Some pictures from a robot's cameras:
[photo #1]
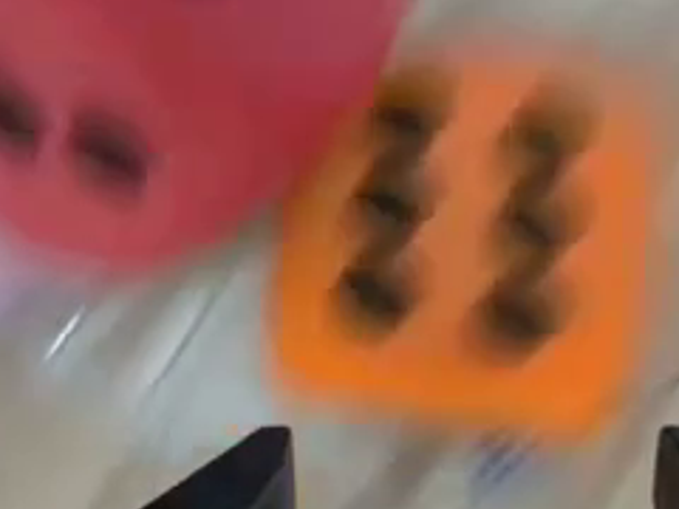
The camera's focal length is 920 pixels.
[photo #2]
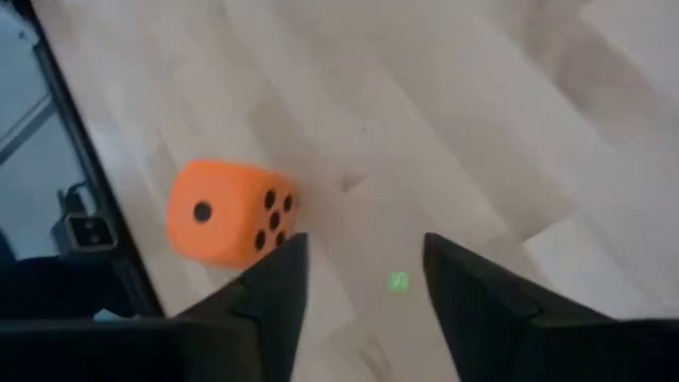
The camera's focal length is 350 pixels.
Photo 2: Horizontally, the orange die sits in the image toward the left.
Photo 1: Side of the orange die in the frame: right.
